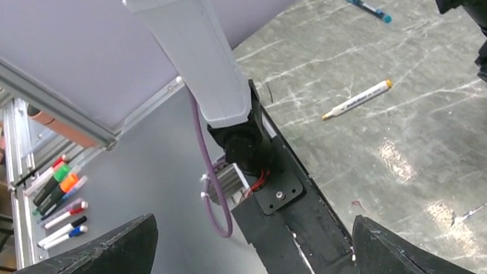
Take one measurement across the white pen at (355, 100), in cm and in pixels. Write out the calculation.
True size ≈ 11.4 cm
Edges: (322, 118), (391, 82)
Size in pixels = √((391 - 322)² + (118 - 82)²) = 78 px
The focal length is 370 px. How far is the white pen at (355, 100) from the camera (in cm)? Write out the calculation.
Depth = focal length · true size / size in pixels = 370 · 11.4 / 78 = 54.1 cm
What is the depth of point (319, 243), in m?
0.494
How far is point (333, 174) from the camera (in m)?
0.527
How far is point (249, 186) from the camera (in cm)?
56.7
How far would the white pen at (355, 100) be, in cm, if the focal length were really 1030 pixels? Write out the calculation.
Depth = focal length · true size / size in pixels = 1030 · 11.4 / 78 = 150.5 cm
